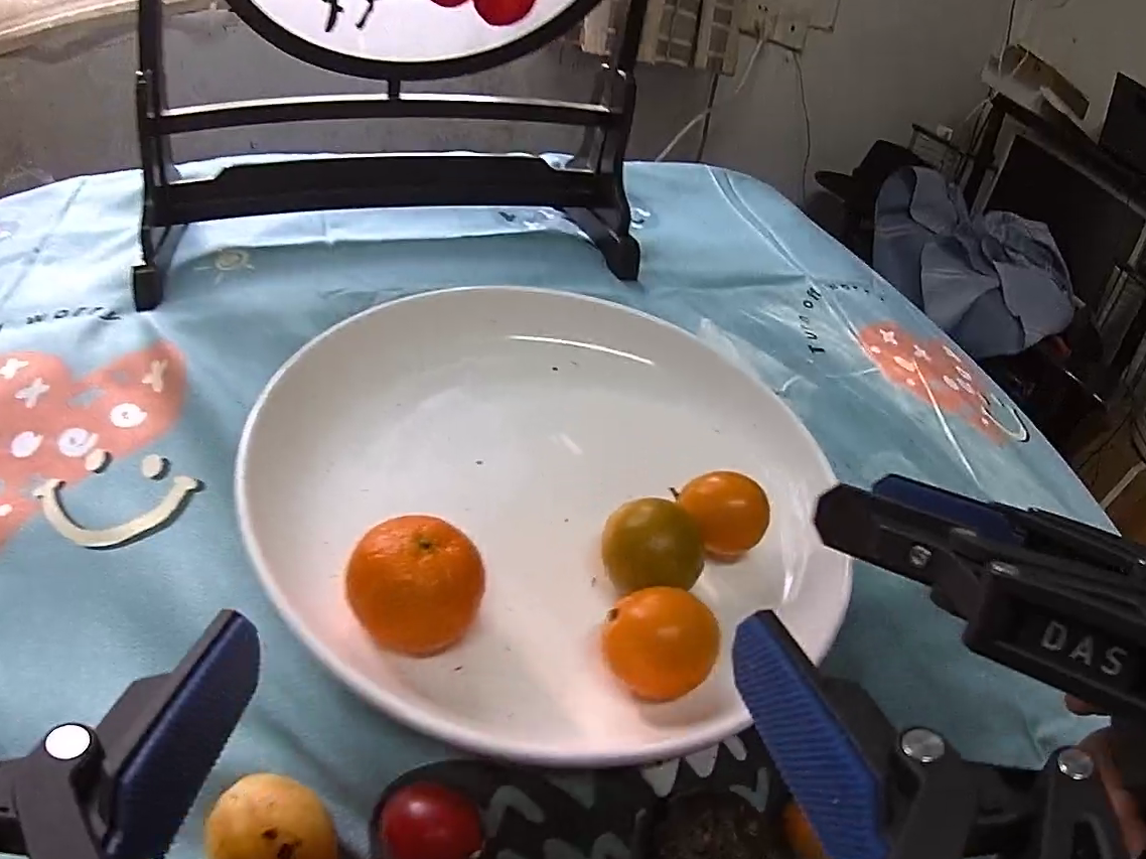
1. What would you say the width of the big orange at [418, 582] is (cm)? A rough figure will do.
roughly 4 cm
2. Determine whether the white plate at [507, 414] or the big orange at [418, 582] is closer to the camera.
the big orange
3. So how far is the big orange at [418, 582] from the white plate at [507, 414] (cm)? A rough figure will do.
roughly 13 cm
